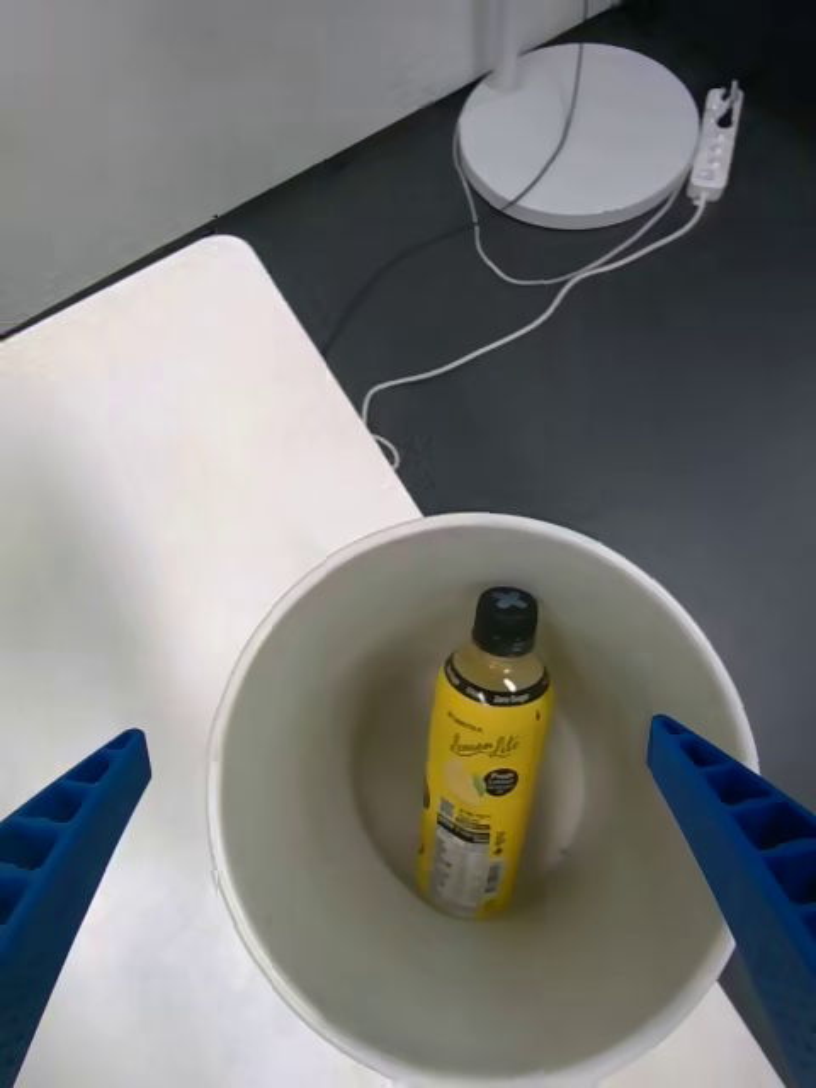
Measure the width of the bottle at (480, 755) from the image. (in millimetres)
Approximately 59 millimetres
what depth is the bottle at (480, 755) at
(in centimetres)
Approximately 33.6 centimetres
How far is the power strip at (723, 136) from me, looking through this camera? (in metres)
Approximately 1.557 metres
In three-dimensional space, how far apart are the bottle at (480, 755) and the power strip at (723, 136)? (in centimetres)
Approximately 178.2 centimetres
